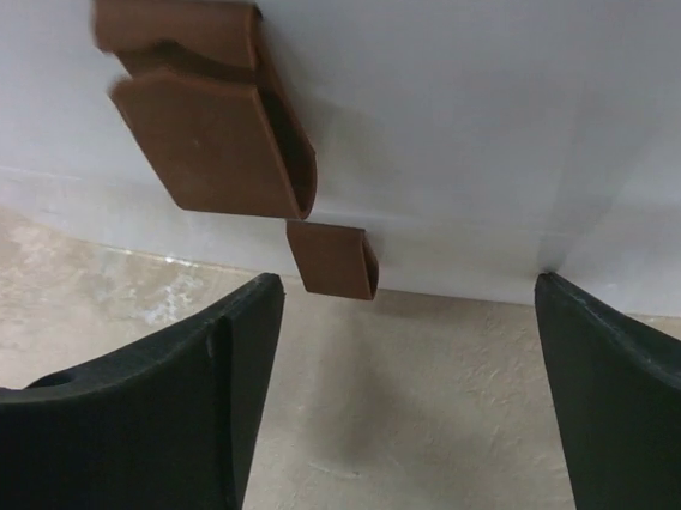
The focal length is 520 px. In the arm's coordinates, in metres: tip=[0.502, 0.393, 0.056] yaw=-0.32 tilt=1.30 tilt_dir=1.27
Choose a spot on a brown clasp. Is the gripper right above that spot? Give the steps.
Brown clasp: pixel (214, 115)
Where the gripper would land: (408, 284)
Gap right in the image ≈ -0.016 m
Gap up in the image ≈ -0.005 m, after correcting for the viewing angle (in raw pixels, the point is above the landing spot)
Image right, in the arm's axes = (cos(yaw), sin(yaw)) = (cos(-0.32), sin(-0.32)) = (0.949, -0.315)
Image up, in the arm's axes = (-sin(yaw), cos(yaw)) = (0.315, 0.949)
Move = gap right × image right + gap up × image up = -0.016 × (0.949, -0.315) + (-0.005) × (0.315, 0.949) = (-0.017, 0.000) m
Target = tip + move = (0.502, 0.393) + (-0.017, 0.000) = (0.485, 0.393) m
Distance to move = √((-0.017)² + 0.000²) = 0.017 m
Lined up (within 0.02 m)? 0.017 < 0.02, so yes
